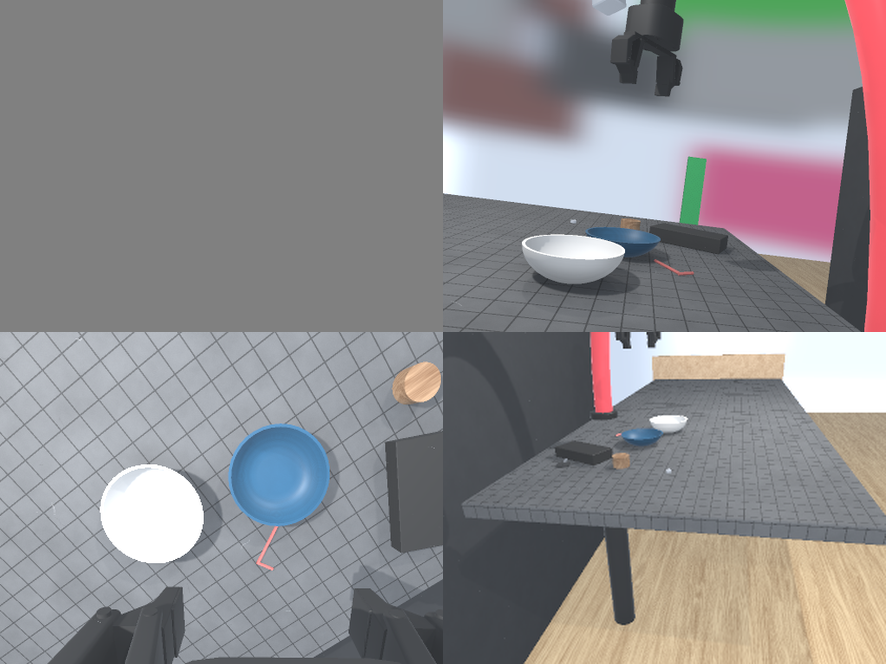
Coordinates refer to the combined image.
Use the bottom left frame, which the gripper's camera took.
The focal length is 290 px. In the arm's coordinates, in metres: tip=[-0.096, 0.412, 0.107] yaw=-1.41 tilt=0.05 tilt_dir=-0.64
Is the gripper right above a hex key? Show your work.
Hex key: pixel (264, 550)
Where the gripper would land: (246, 504)
Gap right in the picture: about 0.022 m
Gap up in the picture: about -0.059 m
Picture right, in the arm's axes = (cos(yaw), sin(yaw)) = (cos(-1.41), sin(-1.41)) = (0.160, -0.987)
Picture up, in the arm's axes = (-sin(yaw), cos(yaw)) = (0.987, 0.160)
Move = gap right * picture right + gap up * picture up = 0.022 * (0.160, -0.987) + (-0.059) * (0.987, 0.160) = (-0.055, -0.031) m
Goal = tip + move = (-0.096, 0.412) + (-0.055, -0.031) = (-0.151, 0.381) m
Length of the move = sqrt((-0.055)^2 + (-0.031)^2) = 0.063 m
Lined up (within 0.02 m)? 0.063 >= 0.02, so no
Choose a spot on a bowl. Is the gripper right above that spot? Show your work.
Bowl: pixel (278, 475)
Where the gripper would land: (246, 504)
Gap right in the picture: about 0.035 m
Gap up in the picture: about 0.030 m
Picture right, in the arm's axes = (cos(yaw), sin(yaw)) = (cos(-1.41), sin(-1.41)) = (0.160, -0.987)
Picture up, in the arm's axes = (-sin(yaw), cos(yaw)) = (0.987, 0.160)
Move = gap right * picture right + gap up * picture up = 0.035 * (0.160, -0.987) + 0.030 * (0.987, 0.160) = (0.035, -0.030) m
Goal = tip + move = (-0.096, 0.412) + (0.035, -0.030) = (-0.061, 0.382) m
Length of the move = sqrt(0.035^2 + (-0.030)^2) = 0.046 m
Lined up (within 0.02 m)? 0.046 >= 0.02, so no
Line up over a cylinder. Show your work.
Cylinder: pixel (417, 383)
Where the gripper would land: (246, 504)
Gap right in the picture: about 0.164 m
Gap up in the picture: about 0.119 m
Picture right, in the arm's axes = (cos(yaw), sin(yaw)) = (cos(-1.41), sin(-1.41)) = (0.160, -0.987)
Picture up, in the arm's axes = (-sin(yaw), cos(yaw)) = (0.987, 0.160)
Move = gap right * picture right + gap up * picture up = 0.164 * (0.160, -0.987) + 0.119 * (0.987, 0.160) = (0.144, -0.143) m
Goal = tip + move = (-0.096, 0.412) + (0.144, -0.143) = (0.048, 0.269) m
Length of the move = sqrt(0.144^2 + (-0.143)^2) = 0.203 m
Already lined up (within 0.02 m)? 0.203 >= 0.02, so no
